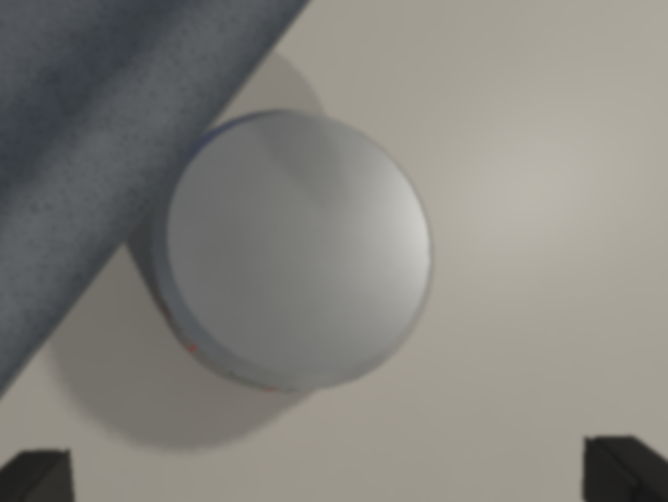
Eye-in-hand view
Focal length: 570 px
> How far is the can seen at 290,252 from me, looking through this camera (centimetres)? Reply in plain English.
Its depth is about 16 centimetres.
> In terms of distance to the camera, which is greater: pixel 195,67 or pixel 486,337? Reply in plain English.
My answer is pixel 195,67.
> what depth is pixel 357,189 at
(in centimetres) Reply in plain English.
Roughly 17 centimetres from the viewpoint.
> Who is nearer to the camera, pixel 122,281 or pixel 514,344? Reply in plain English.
The closer one is pixel 122,281.
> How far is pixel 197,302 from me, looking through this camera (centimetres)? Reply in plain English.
The camera is 15 centimetres from pixel 197,302.
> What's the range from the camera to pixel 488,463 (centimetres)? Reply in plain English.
Depth: 20 centimetres.
